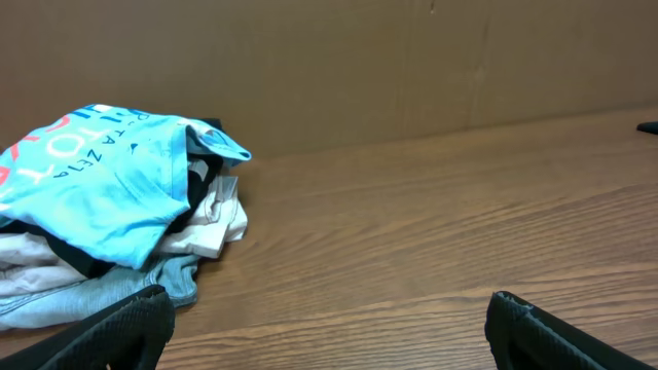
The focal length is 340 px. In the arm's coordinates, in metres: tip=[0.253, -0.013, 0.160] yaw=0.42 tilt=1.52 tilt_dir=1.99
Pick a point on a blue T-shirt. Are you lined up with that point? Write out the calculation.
Blue T-shirt: at (95, 170)
Spot straight below the gripper: below the image
Offset right in the image ≈ -0.252 m
Offset up in the image ≈ 0.246 m
Image right, in the arm's axes = (cos(yaw), sin(yaw)) = (cos(0.42), sin(0.42)) = (0.913, 0.408)
Image up, in the arm's axes = (-sin(yaw), cos(yaw)) = (-0.408, 0.913)
Move = offset right * image right + offset up * image up = -0.252 * (0.913, 0.408) + 0.246 * (-0.408, 0.913) = (-0.330, 0.122) m
New position = tip + move = (0.253, -0.013) + (-0.330, 0.122) = (-0.077, 0.109) m
Length of the move = sqrt((-0.330)^2 + 0.122^2) = 0.352 m
Lined up (within 0.02 m)? 0.352 >= 0.02, so no
